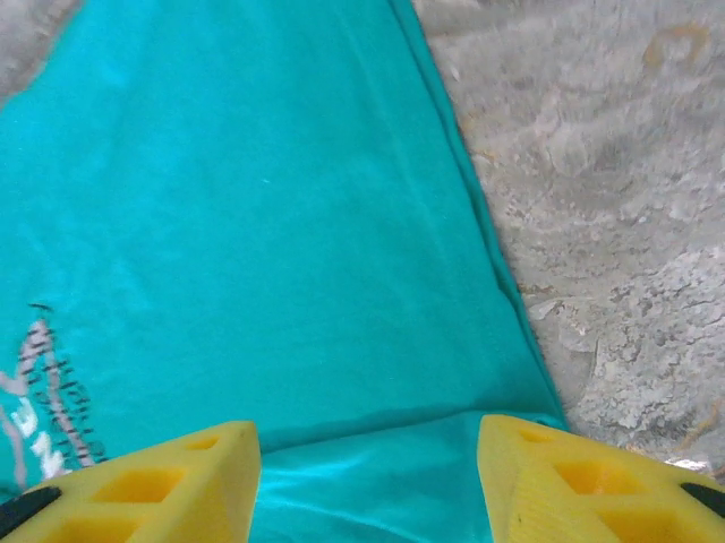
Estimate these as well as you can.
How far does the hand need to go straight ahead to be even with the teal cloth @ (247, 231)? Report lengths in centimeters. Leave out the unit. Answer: 12
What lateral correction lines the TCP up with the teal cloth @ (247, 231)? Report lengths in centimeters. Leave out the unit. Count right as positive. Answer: -5
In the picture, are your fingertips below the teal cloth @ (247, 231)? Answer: yes
